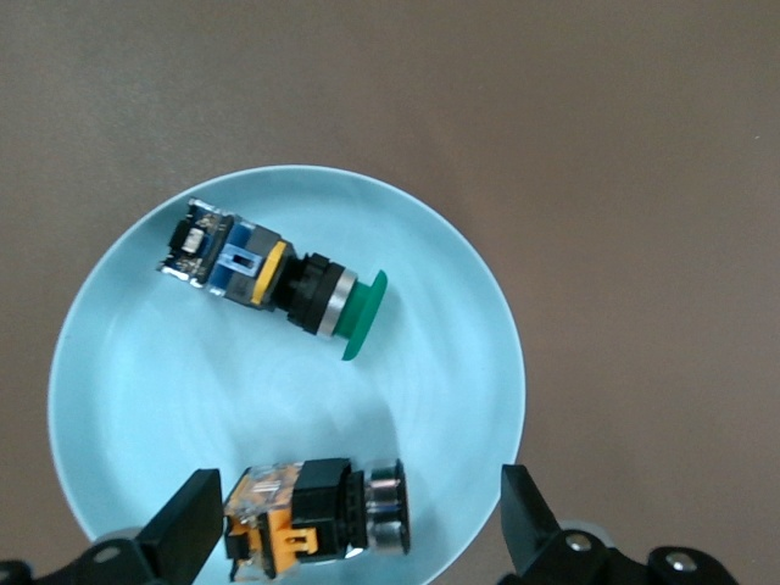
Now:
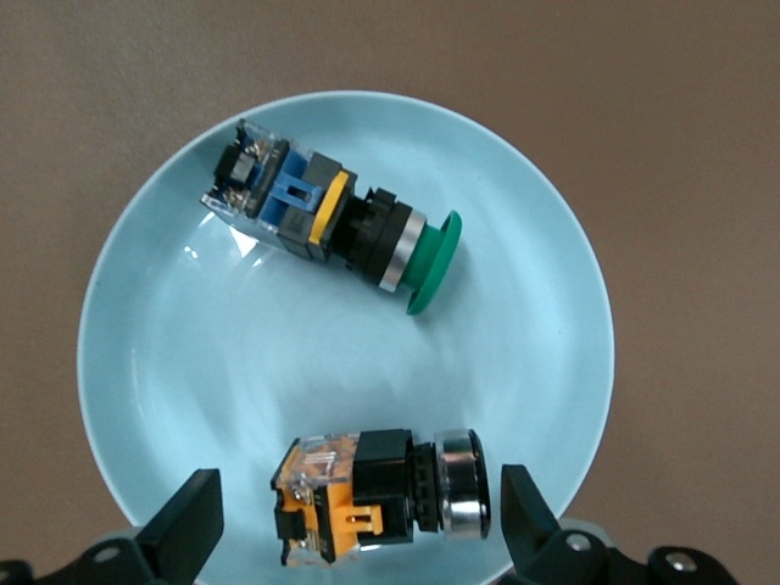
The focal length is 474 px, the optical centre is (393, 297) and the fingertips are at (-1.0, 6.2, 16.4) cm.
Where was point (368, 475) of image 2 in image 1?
[304, 502]
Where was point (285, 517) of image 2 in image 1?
[233, 540]
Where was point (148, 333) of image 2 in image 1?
[113, 377]
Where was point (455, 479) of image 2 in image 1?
[379, 503]
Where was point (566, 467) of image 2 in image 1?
[487, 488]
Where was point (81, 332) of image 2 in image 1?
[51, 377]
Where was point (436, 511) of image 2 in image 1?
[363, 531]
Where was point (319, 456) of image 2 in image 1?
[266, 484]
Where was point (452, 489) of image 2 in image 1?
[377, 512]
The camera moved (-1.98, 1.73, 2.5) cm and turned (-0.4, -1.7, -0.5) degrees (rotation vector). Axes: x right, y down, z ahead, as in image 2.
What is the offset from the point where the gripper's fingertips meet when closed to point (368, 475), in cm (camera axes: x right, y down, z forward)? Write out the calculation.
Match in image 1: (304, 502)
Lens distortion: small
With the camera's turn undone = (304, 502) rotated by (0.4, 1.7, 0.5) degrees = (317, 496)
Parallax in x = 317 − 368 = -51 px
Pixels from centre = 317 − 393 = -76 px
Depth = (focal length × move right − pixels from centre × move ahead) ÷ parallax = (474 × (-1.98) − (-76) × 2.5) ÷ (-51) = (-938.52 − (-190)) ÷ (-51) = -748.52 ÷ (-51) = 14.7 cm
Right of the camera = (x − centre x) × depth ÷ focal length = (368 − 393) × 14.7 ÷ 474 = -0.8 cm
Down from the camera = (y − centre y) × depth ÷ focal length = (475 − 297) × 14.7 ÷ 474 = 5.5 cm
From the fingertips = (right, down, depth) − fingertips = (-0.8, 5.5, 14.7) − (-1.0, 6.2, 16.4) = (0.2, -0.7, -1.7) cm
Is that point where the fingertips would close? yes
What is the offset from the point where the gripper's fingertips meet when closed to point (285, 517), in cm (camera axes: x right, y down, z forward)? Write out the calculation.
Match in image 1: (233, 540)
Lens distortion: small
With the camera's turn undone = (233, 540) rotated by (0.4, 1.7, 0.5) degrees = (247, 532)
Parallax in x = 247 − 285 = -38 px
Pixels from centre = 247 − 393 = -146 px
Depth = (focal length × move right − pixels from centre × move ahead) ÷ parallax = (474 × (-1.98) − (-146) × 2.5) ÷ (-38) = (-938.52 − (-365)) ÷ (-38) = -573.52 ÷ (-38) = 15.1 cm
Right of the camera = (x − centre x) × depth ÷ focal length = (285 − 393) × 15.1 ÷ 474 = -3.4 cm
Down from the camera = (y − centre y) × depth ÷ focal length = (517 − 297) × 15.1 ÷ 474 = 7.0 cm
From the fingertips = (right, down, depth) − fingertips = (-3.4, 7.0, 15.1) − (-1.0, 6.2, 16.4) = (-2.4, 0.8, -1.3) cm
Is that point where the fingertips would close? maybe
